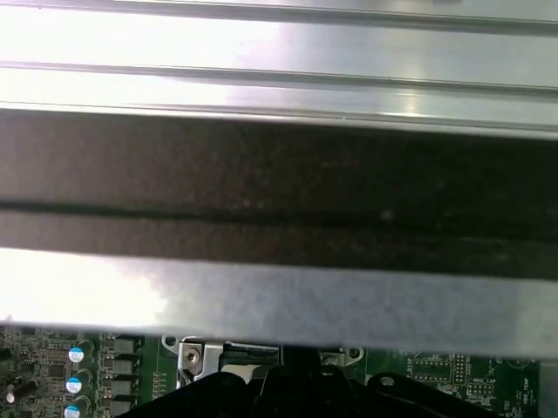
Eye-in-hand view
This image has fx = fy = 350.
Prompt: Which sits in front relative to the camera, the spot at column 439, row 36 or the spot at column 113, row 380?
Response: the spot at column 113, row 380

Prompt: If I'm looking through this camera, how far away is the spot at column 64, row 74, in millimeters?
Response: roughly 209 mm

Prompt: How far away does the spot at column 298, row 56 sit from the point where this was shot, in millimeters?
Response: roughly 206 mm

